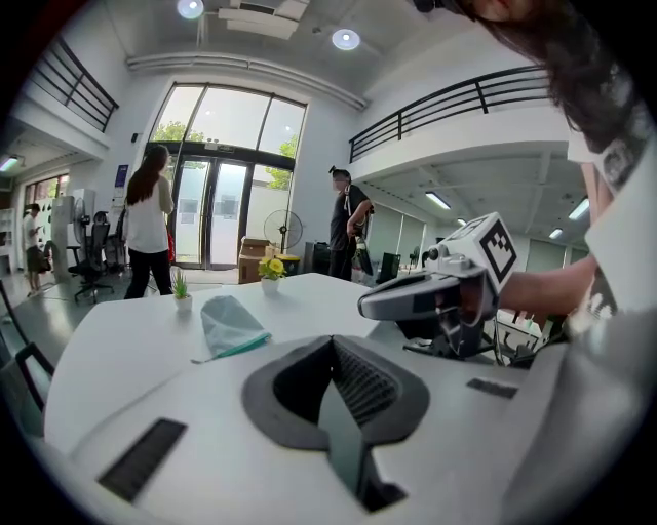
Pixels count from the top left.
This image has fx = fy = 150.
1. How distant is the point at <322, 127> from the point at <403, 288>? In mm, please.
4357 mm
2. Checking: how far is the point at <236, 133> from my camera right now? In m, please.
2.464 m
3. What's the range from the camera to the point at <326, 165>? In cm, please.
332.7 cm
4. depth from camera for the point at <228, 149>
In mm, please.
2474 mm
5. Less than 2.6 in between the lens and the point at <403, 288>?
nope
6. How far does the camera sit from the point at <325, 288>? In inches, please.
31.5 in
